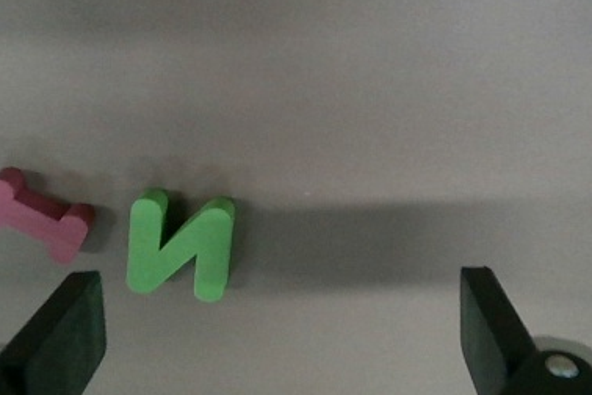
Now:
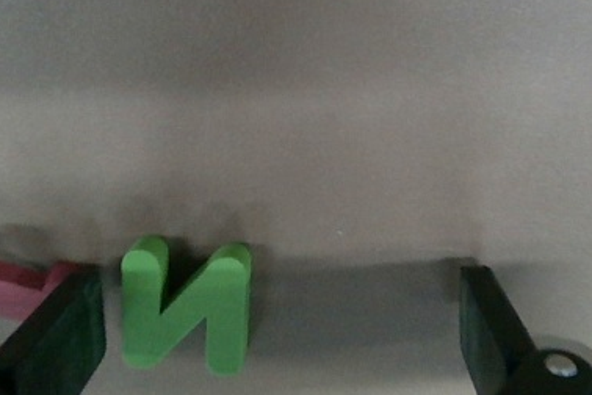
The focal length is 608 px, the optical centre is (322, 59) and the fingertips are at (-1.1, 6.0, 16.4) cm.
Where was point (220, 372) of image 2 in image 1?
[205, 298]
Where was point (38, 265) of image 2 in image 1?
[62, 199]
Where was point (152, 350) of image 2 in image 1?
[151, 278]
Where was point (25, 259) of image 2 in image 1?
[53, 189]
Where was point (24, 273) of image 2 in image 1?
[51, 205]
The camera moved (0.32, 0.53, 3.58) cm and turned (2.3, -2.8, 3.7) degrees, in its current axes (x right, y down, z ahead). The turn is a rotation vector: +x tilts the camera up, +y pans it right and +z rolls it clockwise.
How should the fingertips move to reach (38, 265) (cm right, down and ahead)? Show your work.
In image 1: (62, 199)
Lens distortion: small
With the camera's turn undone = (62, 199) rotated by (-2.3, 2.8, -3.7) degrees = (104, 237)
Disparity in x = 104 − 38 = 66 px
Pixels from centre = 104 − 322 = -218 px
Depth = (focal length × move right − pixels from centre × move ahead) ÷ disparity = (608 × 0.32 − (-218) × 3.58) ÷ 66 = (194.56 − (-780.44)) ÷ 66 = 975 ÷ 66 = 14.8 cm
Right of the camera = (x − centre x) × depth ÷ focal length = (38 − 322) × 14.8 ÷ 608 = -6.9 cm
Down from the camera = (y − centre y) × depth ÷ focal length = (265 − 59) × 14.8 ÷ 608 = 5.0 cm
From the fingertips = (right, down, depth) − fingertips = (-6.9, 5.0, 14.8) − (-1.1, 6.0, 16.4) = (-5.8, -1.0, -1.6) cm
Would the fingertips close on that exact spot? no
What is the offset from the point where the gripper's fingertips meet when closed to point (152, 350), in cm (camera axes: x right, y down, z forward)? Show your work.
In image 1: (151, 278)
Lens distortion: small
With the camera's turn undone = (151, 278) rotated by (-2.3, 2.8, -3.7) degrees = (195, 313)
Disparity in x = 195 − 152 = 43 px
Pixels from centre = 195 − 322 = -127 px
Depth = (focal length × move right − pixels from centre × move ahead) ÷ disparity = (608 × 0.32 − (-127) × 3.58) ÷ 43 = (194.56 − (-454.66)) ÷ 43 = 649.22 ÷ 43 = 15.1 cm
Right of the camera = (x − centre x) × depth ÷ focal length = (152 − 322) × 15.1 ÷ 608 = -4.2 cm
Down from the camera = (y − centre y) × depth ÷ focal length = (350 − 59) × 15.1 ÷ 608 = 7.2 cm
From the fingertips = (right, down, depth) − fingertips = (-4.2, 7.2, 15.1) − (-1.1, 6.0, 16.4) = (-3.1, 1.2, -1.3) cm
Would the fingertips close on that exact spot? maybe
